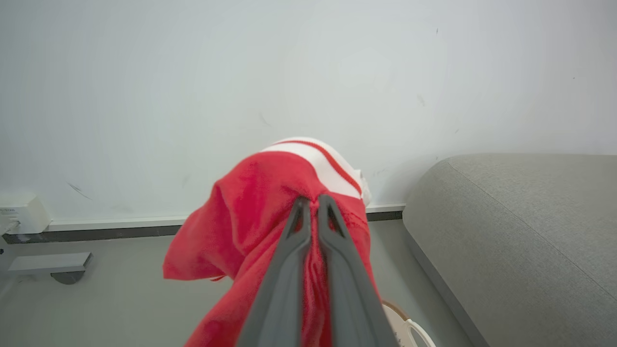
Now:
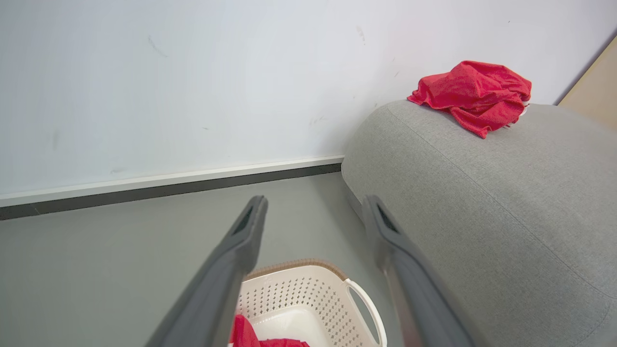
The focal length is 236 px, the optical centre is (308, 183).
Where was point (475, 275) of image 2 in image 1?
[544, 329]
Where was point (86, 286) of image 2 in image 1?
[188, 297]
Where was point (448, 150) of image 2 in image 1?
[510, 203]
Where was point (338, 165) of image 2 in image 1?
[399, 212]
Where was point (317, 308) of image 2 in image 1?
out of view
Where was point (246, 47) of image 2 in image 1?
[325, 116]
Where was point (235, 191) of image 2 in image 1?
hidden
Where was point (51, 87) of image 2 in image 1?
[191, 146]
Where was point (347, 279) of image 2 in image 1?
[409, 319]
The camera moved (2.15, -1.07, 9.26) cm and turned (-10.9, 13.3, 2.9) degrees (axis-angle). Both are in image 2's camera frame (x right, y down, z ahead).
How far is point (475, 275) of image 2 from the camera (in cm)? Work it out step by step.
Same point in image 1: (544, 329)
Lens distortion: too large to triangulate
Depth ~ 36.9 cm
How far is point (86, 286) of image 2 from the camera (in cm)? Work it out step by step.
Same point in image 1: (188, 297)
Lens distortion: too large to triangulate
Depth ~ 43.8 cm
